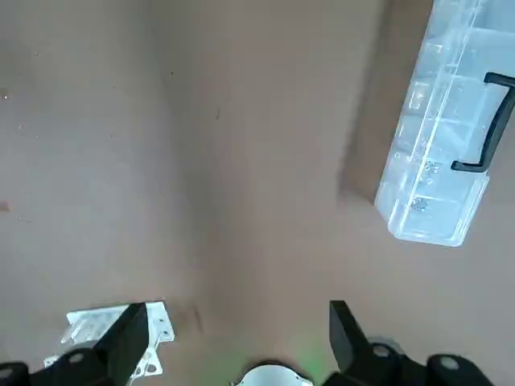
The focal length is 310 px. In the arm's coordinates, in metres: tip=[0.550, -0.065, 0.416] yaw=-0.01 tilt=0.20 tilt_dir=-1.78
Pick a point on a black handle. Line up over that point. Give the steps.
Black handle: at (501, 125)
Where the gripper would land: (263, 153)
Offset right in the picture ≈ 0.319 m
Offset up in the picture ≈ 0.057 m
Picture right, in the arm's axes = (cos(yaw), sin(yaw)) = (cos(-0.01), sin(-0.01)) = (1.000, -0.010)
Picture up, in the arm's axes = (-sin(yaw), cos(yaw)) = (0.010, 1.000)
Move = offset right × picture right + offset up × picture up = 0.319 × (1.000, -0.010) + 0.057 × (0.010, 1.000) = (0.320, 0.054) m
New position = tip + move = (0.550, -0.065) + (0.320, 0.054) = (0.870, -0.011) m
Length of the move = √(0.320² + 0.054²) = 0.325 m
Lined up to begin with (within 0.02 m)? 0.325 ≥ 0.02, so no
